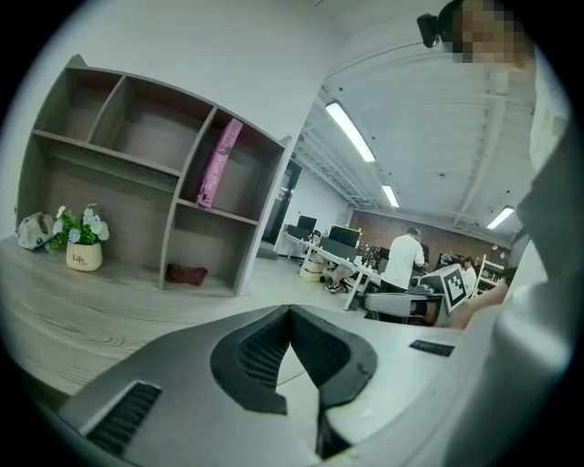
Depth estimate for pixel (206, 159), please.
approximately 407 mm

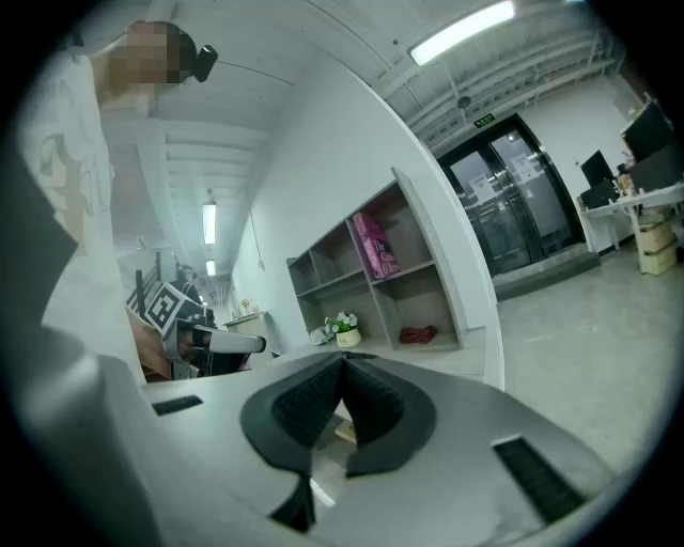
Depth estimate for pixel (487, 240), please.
approximately 2282 mm

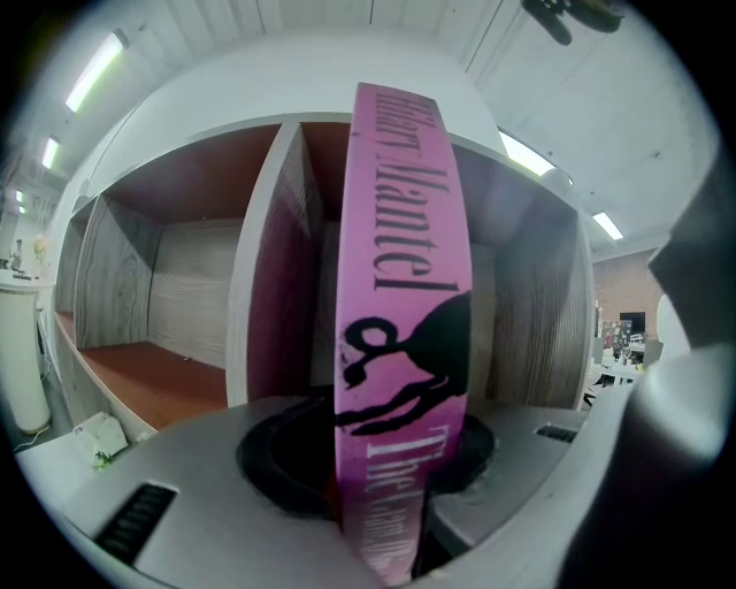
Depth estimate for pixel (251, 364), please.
approximately 66 mm

